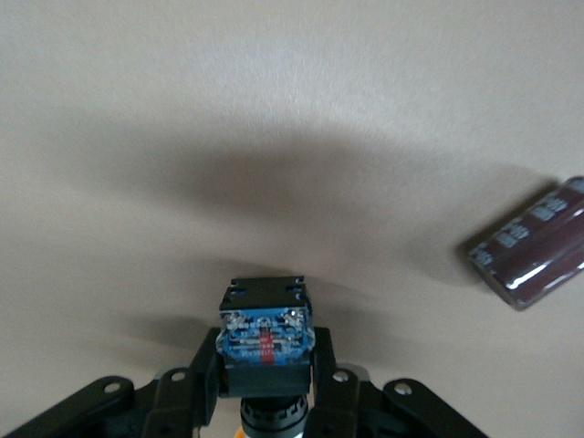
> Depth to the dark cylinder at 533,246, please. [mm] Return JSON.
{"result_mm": 129}
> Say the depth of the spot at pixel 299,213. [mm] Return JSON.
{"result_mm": 152}
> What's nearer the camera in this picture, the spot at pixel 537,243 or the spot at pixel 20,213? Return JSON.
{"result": "spot at pixel 537,243"}
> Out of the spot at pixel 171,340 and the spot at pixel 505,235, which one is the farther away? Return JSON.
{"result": "spot at pixel 171,340"}
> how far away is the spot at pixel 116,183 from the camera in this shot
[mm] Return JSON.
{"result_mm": 150}
